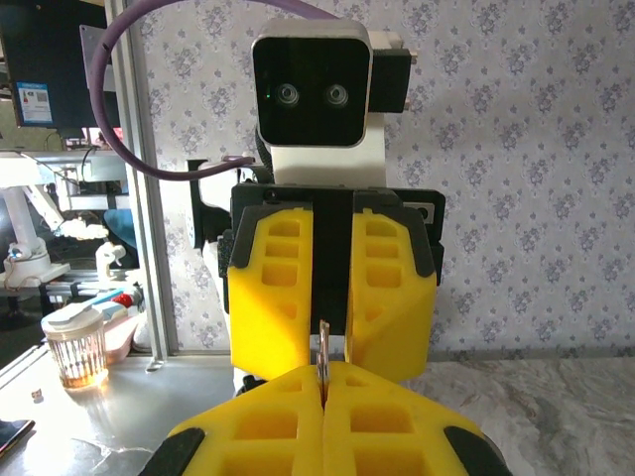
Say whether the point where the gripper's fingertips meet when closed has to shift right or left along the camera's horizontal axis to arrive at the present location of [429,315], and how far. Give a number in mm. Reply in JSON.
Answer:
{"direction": "right", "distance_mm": 32}

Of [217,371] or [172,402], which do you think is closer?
[172,402]

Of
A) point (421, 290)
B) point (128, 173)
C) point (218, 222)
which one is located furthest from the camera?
point (128, 173)

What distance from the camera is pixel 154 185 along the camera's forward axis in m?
0.716

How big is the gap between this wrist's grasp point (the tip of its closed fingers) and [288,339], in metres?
0.015

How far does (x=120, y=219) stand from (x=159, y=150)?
0.436 meters

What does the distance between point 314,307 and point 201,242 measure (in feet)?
1.255

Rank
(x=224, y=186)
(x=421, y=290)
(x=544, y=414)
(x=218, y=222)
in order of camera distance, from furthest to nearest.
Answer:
(x=544, y=414), (x=218, y=222), (x=224, y=186), (x=421, y=290)

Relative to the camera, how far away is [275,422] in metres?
0.072

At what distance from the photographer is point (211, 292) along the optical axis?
772 mm

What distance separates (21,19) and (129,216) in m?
0.490

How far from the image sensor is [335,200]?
0.163 m

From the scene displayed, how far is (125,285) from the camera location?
1079mm

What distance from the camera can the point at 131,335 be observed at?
0.802m

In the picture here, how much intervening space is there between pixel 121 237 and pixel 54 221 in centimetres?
19.6

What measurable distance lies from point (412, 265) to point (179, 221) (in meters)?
0.687

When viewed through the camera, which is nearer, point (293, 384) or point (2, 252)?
point (293, 384)

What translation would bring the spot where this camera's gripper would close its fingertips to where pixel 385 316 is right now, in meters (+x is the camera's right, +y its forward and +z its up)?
(0.017, 0.010, 0.015)

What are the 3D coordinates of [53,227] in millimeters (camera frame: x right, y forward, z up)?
(-759, 1096, 31)

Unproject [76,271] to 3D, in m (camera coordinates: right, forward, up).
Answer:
(-0.754, 1.198, -0.102)

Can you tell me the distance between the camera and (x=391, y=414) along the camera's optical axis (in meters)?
0.072

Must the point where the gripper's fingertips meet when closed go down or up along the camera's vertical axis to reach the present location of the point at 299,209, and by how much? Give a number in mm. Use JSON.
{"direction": "up", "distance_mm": 46}

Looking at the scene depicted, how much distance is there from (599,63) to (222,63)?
65.7cm

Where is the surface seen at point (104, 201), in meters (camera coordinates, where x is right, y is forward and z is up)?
(-0.461, 0.828, 0.079)

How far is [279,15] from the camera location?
65.1 cm

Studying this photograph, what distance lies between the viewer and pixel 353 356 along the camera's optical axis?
0.098m

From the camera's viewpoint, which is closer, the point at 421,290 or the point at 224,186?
the point at 421,290
